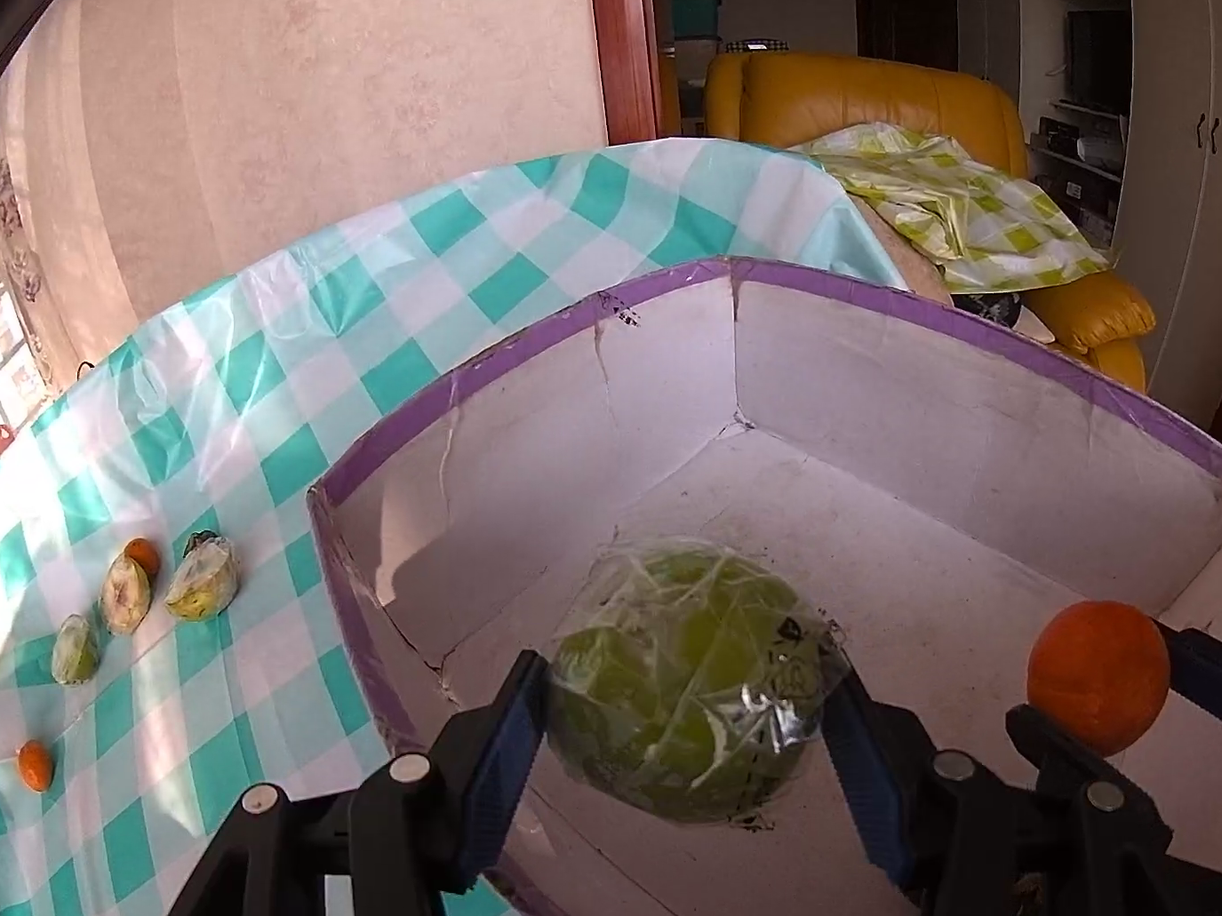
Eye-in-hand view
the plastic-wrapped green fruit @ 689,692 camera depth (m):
0.088
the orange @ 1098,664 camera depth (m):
0.105
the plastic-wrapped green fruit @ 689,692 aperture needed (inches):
1.8
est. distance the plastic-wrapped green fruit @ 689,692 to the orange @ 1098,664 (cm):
10.4
